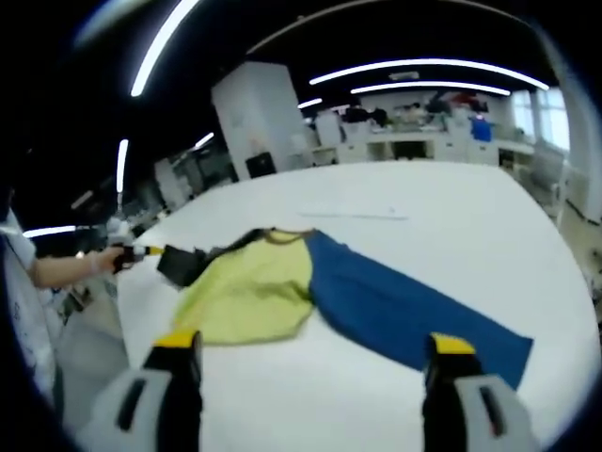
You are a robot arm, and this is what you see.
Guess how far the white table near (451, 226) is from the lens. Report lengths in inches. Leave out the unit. 12.9
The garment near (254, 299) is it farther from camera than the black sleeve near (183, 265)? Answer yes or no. No
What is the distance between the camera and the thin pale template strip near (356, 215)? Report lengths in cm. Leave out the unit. 47.5
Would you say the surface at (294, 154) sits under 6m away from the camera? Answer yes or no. Yes
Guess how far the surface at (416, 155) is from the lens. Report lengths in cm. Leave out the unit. 266.0
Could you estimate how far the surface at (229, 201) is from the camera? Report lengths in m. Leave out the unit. 1.001
